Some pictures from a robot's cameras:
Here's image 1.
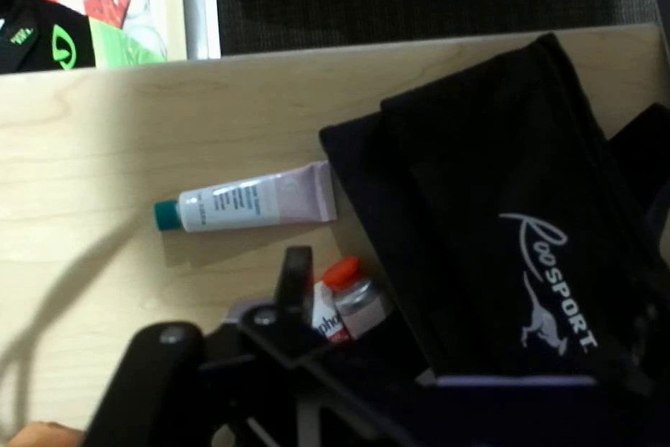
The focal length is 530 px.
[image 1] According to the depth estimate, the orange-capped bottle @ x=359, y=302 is 0.203 m from the camera.
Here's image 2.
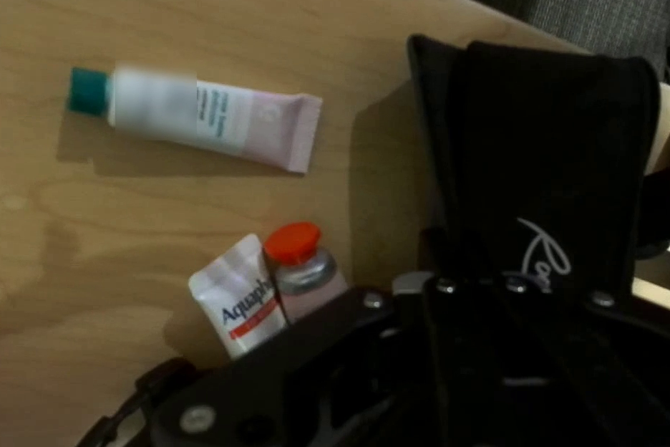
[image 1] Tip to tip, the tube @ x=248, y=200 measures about 0.061 m.
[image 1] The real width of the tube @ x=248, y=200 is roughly 0.019 m.
